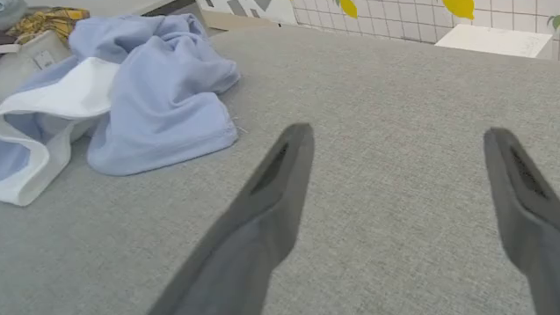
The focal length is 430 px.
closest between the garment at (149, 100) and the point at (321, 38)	the garment at (149, 100)
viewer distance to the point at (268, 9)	139.9 centimeters
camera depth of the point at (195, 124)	36.3 centimeters
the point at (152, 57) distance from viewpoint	38.8 centimeters
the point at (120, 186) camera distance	37.2 centimeters
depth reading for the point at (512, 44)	76.6 centimeters
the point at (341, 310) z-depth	21.8 centimeters
